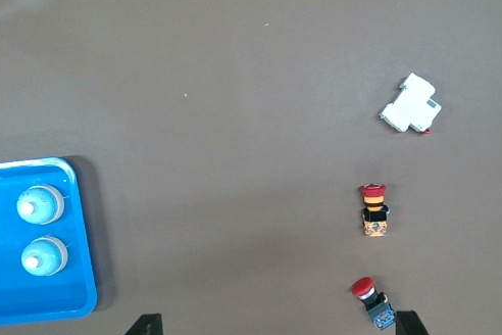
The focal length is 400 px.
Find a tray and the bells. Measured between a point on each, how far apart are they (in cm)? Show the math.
Tray: pixel (3, 277), depth: about 66.9 cm
Bells: pixel (37, 204), depth: about 60.9 cm
Offset across the image: about 16.2 cm
Depth offset = 66.9 - 60.9 = 6.0 cm
Straight-line distance = sqrt(offset across the image^2 + depth offset^2) = sqrt(16.2^2 + 6.0^2) = 17.3 cm
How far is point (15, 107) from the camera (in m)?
0.637
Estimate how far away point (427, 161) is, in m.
0.616
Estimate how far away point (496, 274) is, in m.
0.630
